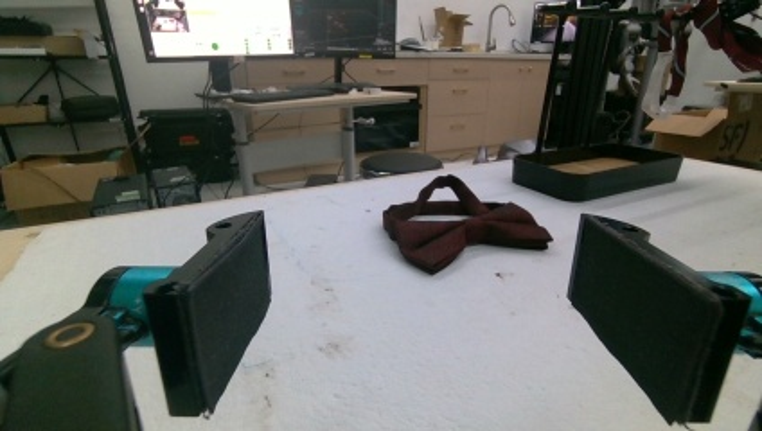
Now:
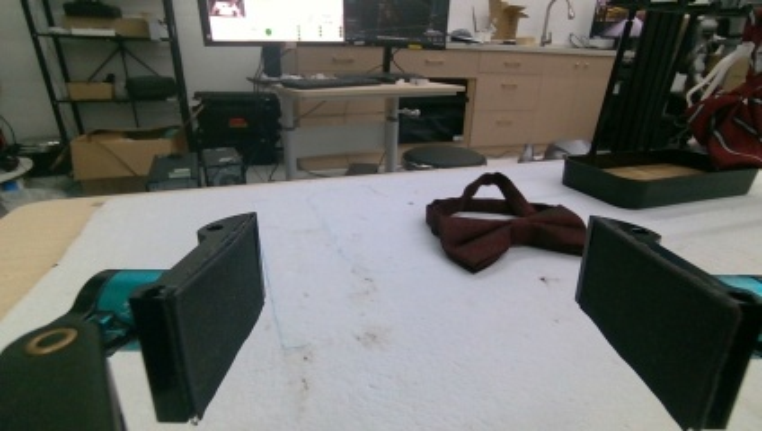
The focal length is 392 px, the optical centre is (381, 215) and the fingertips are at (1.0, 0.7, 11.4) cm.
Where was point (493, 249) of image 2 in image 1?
[449, 249]
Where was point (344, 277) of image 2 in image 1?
[303, 289]
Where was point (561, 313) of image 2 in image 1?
[517, 306]
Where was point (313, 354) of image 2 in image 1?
[275, 370]
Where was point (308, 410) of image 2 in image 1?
[272, 427]
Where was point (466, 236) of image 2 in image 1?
[422, 238]
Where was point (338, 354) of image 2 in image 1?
[301, 367]
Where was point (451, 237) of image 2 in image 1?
[409, 241]
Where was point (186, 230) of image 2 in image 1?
[136, 255]
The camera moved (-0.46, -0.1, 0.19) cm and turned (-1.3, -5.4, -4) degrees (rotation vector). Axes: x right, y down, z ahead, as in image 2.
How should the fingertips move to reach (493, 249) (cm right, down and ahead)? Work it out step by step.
Match in image 1: (449, 249)
Lens distortion: small
Without the rotation = (449, 249) rotated by (1.3, 5.4, 4) degrees = (485, 247)
Shift in x = 485 − 493 = -8 px, too small to triangulate
Estimated depth ≈ 27.3 cm
Right of the camera = (x − centre x) × depth / focal length = (493 − 381) × 27.3 / 392 = 7.8 cm
Down from the camera = (y − centre y) × depth / focal length = (249 − 215) × 27.3 / 392 = 2.4 cm
From the fingertips = (right, down, depth) − fingertips = (7.8, 2.4, 27.3) − (1.0, 0.7, 11.4) = (6.8, 1.7, 15.9) cm
Would the fingertips close on that exact spot? no
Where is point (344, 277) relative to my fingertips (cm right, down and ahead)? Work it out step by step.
Match in image 1: (303, 289)
Lens distortion: small
Without the rotation = (303, 289) rotated by (1.3, 5.4, 4) degrees = (336, 275)
Shift in x = 336 − 344 = -8 px, too small to triangulate
Estimated depth ≈ 25.3 cm
Right of the camera = (x − centre x) × depth / focal length = (344 − 381) × 25.3 / 392 = -2.4 cm
Down from the camera = (y − centre y) × depth / focal length = (277 − 215) × 25.3 / 392 = 4.0 cm
From the fingertips = (right, down, depth) − fingertips = (-2.4, 4.0, 25.3) − (1.0, 0.7, 11.4) = (-3.4, 3.3, 13.9) cm
Would the fingertips close on that exact spot? no
